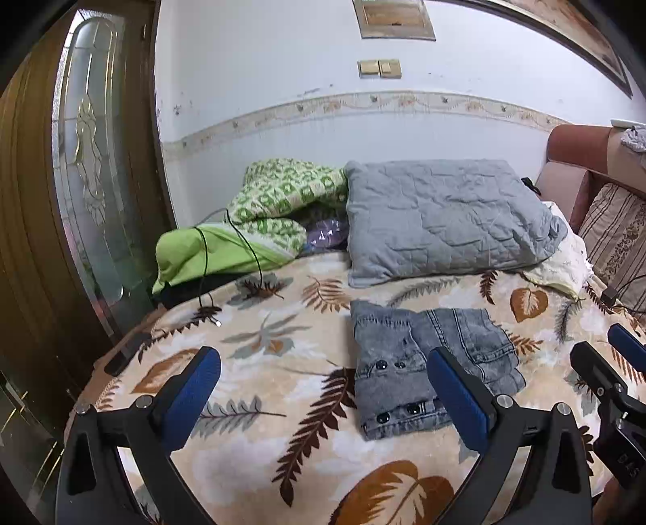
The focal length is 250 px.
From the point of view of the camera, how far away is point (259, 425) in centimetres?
27.3

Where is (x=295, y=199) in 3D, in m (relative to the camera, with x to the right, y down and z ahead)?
(-0.075, -0.226, 0.679)

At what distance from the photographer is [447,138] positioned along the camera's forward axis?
0.81m

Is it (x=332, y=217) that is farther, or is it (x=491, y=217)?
(x=332, y=217)

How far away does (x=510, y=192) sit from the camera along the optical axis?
1.754ft

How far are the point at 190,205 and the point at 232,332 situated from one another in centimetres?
93.0

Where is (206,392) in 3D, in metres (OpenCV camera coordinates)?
(-0.051, 0.051, 0.094)

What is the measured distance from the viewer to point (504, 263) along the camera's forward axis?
52.5 cm

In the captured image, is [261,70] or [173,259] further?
[261,70]

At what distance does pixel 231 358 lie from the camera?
401 mm

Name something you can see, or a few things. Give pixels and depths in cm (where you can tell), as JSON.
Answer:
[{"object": "pants", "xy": [393, 390], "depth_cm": 25.3}, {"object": "black cable", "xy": [250, 246]}]

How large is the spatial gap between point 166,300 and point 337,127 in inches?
34.31

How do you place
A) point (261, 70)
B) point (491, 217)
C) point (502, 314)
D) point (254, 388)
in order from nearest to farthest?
1. point (254, 388)
2. point (502, 314)
3. point (491, 217)
4. point (261, 70)

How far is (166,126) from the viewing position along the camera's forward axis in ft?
2.87

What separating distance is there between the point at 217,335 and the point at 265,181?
0.48 meters

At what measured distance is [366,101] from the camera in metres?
0.80

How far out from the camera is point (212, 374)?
102mm

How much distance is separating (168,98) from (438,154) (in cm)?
132.3
